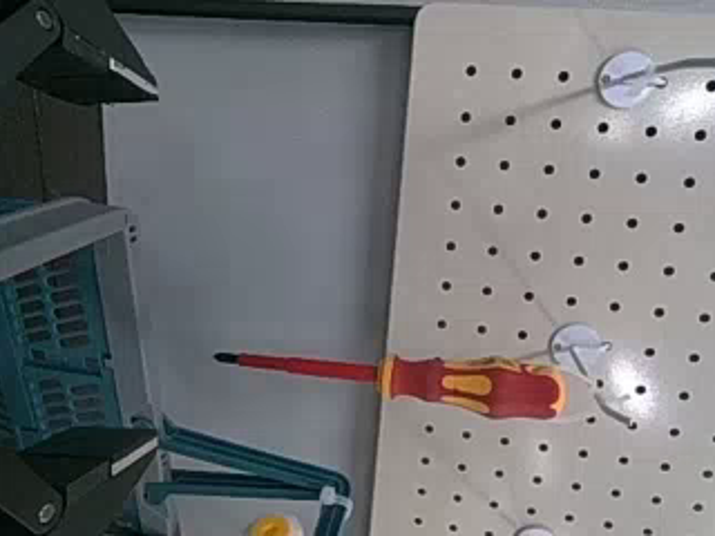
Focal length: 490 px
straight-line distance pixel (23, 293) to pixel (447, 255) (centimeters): 25.2
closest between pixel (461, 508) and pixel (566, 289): pixel (566, 289)
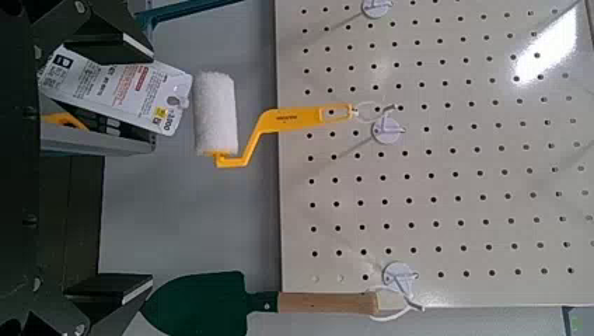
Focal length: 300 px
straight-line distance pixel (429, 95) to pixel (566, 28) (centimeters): 19.2
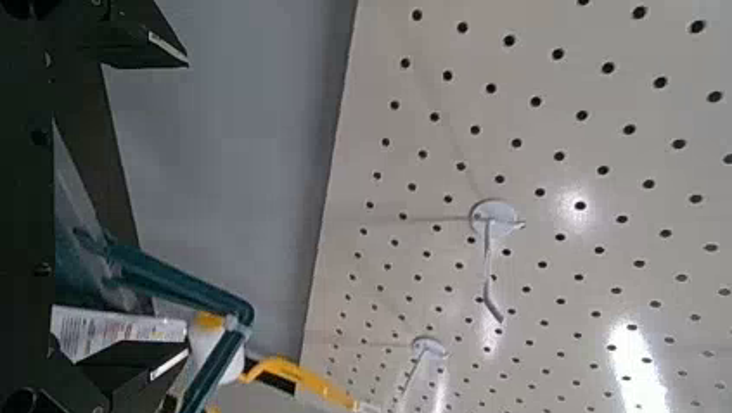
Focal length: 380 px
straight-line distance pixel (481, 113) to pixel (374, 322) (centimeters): 23.8
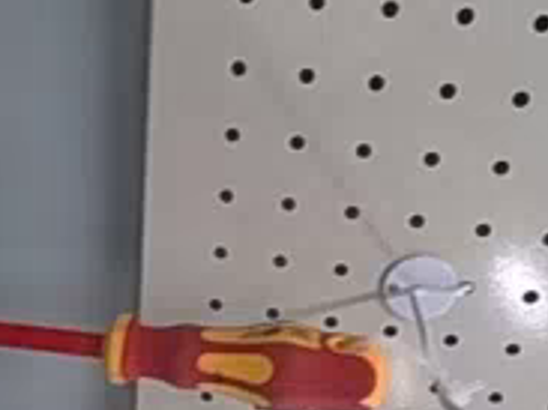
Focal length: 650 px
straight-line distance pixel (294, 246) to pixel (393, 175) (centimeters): 5.5
